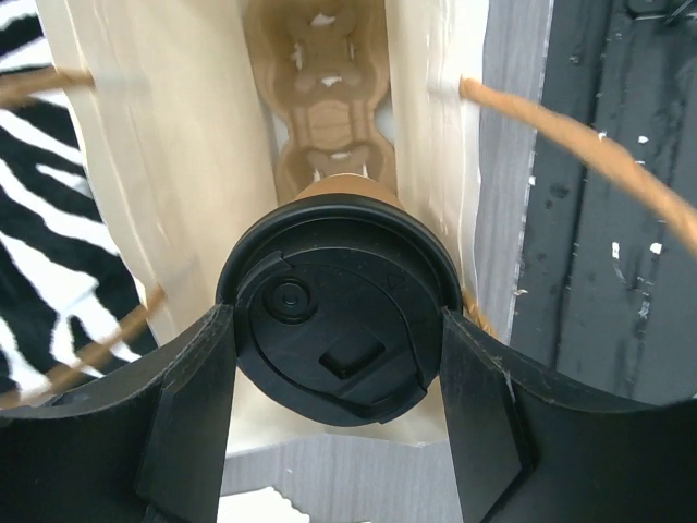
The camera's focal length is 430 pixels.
Question: Distance of the spot at <406, 369> from the lens? Give it in m.
Answer: 0.15 meters

Question: Depth-wise, the spot at <484, 201> or the spot at <260, 342>: which comes first?
Answer: The spot at <260, 342>

Question: What is the distance between the camera and the spot at <532, 45>? Give it in m.
Answer: 0.36 meters

Question: Tell me how far into the scene the spot at <634, 220> sits, measured from the camera. Give it in m.
Answer: 0.34 meters

Question: Q: distance between the spot at <95, 286> and the spot at <260, 342>? Give it in m.
Answer: 0.39 meters

